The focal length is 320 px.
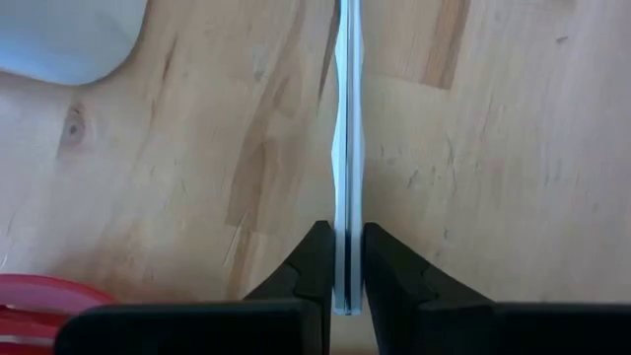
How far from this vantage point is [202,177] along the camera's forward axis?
10.7 cm

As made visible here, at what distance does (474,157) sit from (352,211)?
46 millimetres

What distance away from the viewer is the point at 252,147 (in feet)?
0.350

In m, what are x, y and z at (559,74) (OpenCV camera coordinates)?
(0.081, -0.036, 0.106)

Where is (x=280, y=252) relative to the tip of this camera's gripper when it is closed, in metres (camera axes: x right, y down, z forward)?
(-0.023, 0.005, -0.003)

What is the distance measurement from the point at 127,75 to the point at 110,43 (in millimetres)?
10

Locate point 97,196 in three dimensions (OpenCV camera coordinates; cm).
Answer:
(-7.5, 0.5, 10.7)

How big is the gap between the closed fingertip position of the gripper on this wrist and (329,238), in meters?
0.019

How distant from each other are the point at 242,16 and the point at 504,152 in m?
0.099

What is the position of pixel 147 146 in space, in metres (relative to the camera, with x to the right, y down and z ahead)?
(-0.057, -0.011, 0.107)

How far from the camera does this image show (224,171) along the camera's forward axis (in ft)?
0.349

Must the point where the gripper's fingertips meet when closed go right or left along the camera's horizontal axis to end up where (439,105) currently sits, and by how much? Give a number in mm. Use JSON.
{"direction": "right", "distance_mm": 30}

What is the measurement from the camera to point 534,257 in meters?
0.105

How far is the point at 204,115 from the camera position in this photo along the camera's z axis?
10.7 cm

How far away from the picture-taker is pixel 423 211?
0.106 meters

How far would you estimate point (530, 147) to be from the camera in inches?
4.16

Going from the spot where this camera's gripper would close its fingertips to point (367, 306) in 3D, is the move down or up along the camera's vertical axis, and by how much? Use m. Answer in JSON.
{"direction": "down", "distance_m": 0.022}

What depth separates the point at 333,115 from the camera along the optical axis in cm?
10.6

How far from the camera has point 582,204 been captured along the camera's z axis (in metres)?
0.105

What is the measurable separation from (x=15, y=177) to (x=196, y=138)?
6.3 centimetres

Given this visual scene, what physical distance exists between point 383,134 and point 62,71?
10.2 centimetres

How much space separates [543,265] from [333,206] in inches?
2.86
